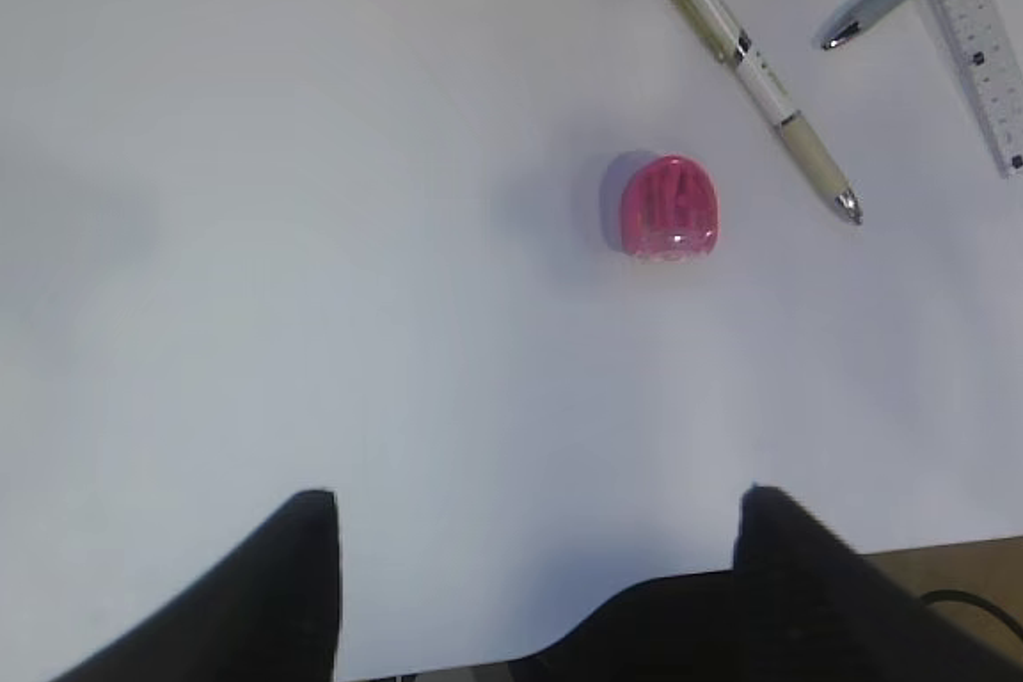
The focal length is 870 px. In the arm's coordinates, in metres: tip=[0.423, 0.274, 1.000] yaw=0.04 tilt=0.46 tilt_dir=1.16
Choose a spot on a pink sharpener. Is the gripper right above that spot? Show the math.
Pink sharpener: at (665, 206)
Where the gripper would land: (411, 423)
Error right in the picture: about 0.098 m
Error up in the picture: about 0.086 m
Picture right, in the arm's axes = (cos(yaw), sin(yaw)) = (cos(0.04), sin(0.04)) = (0.999, 0.040)
Picture up, in the arm's axes = (-sin(yaw), cos(yaw)) = (-0.040, 0.999)
Move = error right * picture right + error up * picture up = 0.098 * (0.999, 0.040) + 0.086 * (-0.040, 0.999) = (0.094, 0.090) m
New position = tip + move = (0.423, 0.274) + (0.094, 0.090) = (0.517, 0.364) m
Distance to move = sqrt(0.094^2 + 0.090^2) = 0.130 m
Lined up (within 0.02 m)? 0.130 >= 0.02, so no
